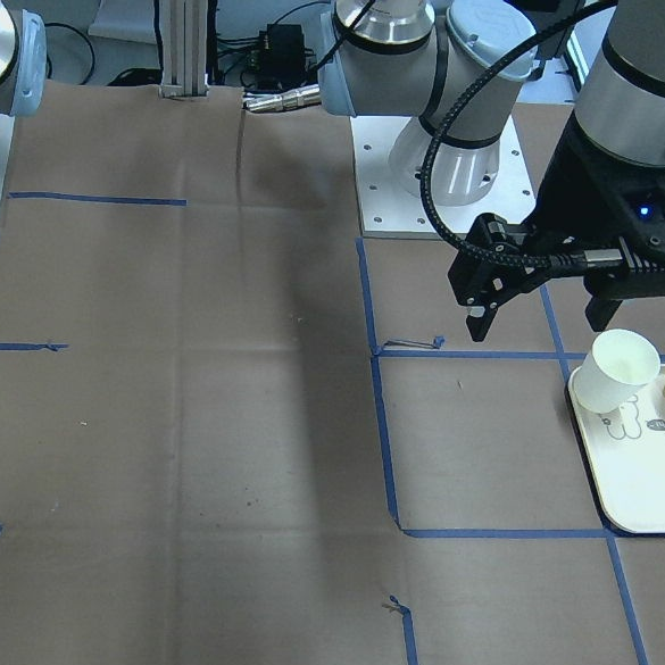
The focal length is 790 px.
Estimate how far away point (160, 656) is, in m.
0.790
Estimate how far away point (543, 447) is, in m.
0.934
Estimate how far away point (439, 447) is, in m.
0.919
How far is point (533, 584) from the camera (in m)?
0.842
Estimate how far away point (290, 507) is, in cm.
87.5
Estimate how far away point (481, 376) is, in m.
0.976
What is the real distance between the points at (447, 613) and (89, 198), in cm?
70.8
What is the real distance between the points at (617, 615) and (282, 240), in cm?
60.8
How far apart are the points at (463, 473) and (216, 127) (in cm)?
61.5
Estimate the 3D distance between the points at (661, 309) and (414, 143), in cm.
39.2
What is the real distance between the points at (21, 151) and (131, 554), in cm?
63.0
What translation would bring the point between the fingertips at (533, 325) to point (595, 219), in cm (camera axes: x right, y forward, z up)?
-1.3, -12.9, 4.6
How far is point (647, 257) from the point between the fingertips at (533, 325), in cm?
18.0
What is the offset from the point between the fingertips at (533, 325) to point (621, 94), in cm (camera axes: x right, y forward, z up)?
-2.3, -18.2, 9.6
